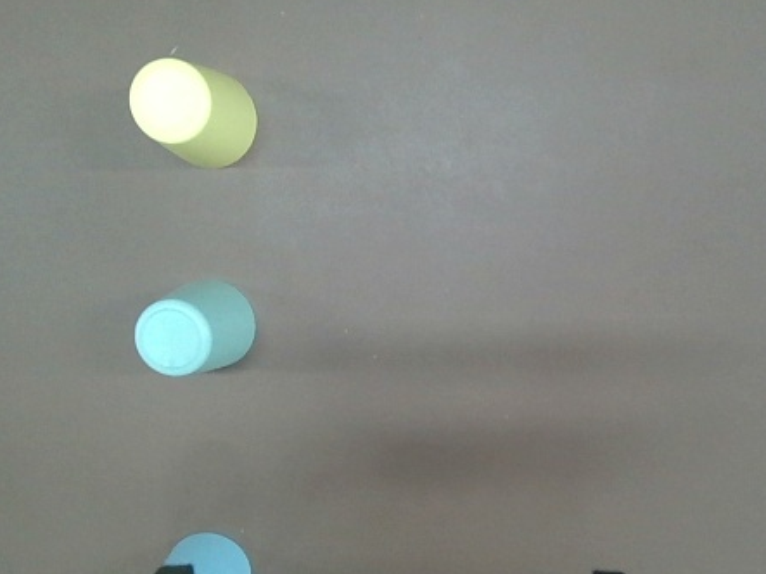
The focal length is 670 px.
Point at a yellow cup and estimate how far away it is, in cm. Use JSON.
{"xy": [187, 106], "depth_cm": 45.4}
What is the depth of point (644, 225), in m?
0.548
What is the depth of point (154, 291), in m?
0.558
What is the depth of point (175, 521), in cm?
59.1
